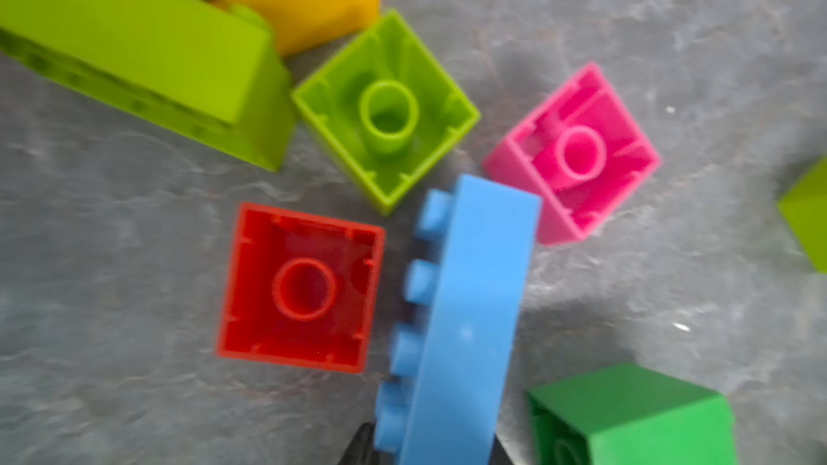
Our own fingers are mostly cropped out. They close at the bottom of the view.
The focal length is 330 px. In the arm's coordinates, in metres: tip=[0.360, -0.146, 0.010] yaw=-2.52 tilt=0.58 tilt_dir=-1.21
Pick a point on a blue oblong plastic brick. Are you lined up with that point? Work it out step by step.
Blue oblong plastic brick: pixel (435, 408)
Spot straight below the gripper: (421, 447)
Offset right in the picture ≈ -0.002 m
Offset up in the picture ≈ 0.020 m
Picture right, in the arm's axes = (cos(yaw), sin(yaw)) = (cos(-2.52), sin(-2.52)) = (-0.813, -0.582)
Picture up, in the arm's axes = (-sin(yaw), cos(yaw)) = (0.582, -0.813)
Move = offset right × picture right + offset up × picture up = -0.002 × (-0.813, -0.582) + 0.020 × (0.582, -0.813) = (0.013, -0.015) m
Target = tip + move = (0.360, -0.146) + (0.013, -0.015) = (0.373, -0.161) m
Distance to move = √(0.013² + (-0.015)²) = 0.01985 m
Lined up (within 0.02 m)? 0.01985 < 0.02, so yes
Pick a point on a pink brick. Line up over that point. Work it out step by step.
Pink brick: pixel (577, 154)
Spot straight below the gripper: (421, 447)
Offset right in the picture ≈ 0.042 m
Offset up in the picture ≈ 0.079 m
Picture right, in the arm's axes = (cos(yaw), sin(yaw)) = (cos(-2.52), sin(-2.52)) = (-0.813, -0.582)
Picture up, in the arm's axes = (-sin(yaw), cos(yaw)) = (0.582, -0.813)
Move = offset right × picture right + offset up × picture up = 0.042 × (-0.813, -0.582) + 0.079 × (0.582, -0.813) = (0.012, -0.089) m
Target = tip + move = (0.360, -0.146) + (0.012, -0.089) = (0.372, -0.235) m
Distance to move = √(0.012² + (-0.089)²) = 0.090 m
Lined up to begin with (within 0.02 m)? 0.090 ≥ 0.02, so no
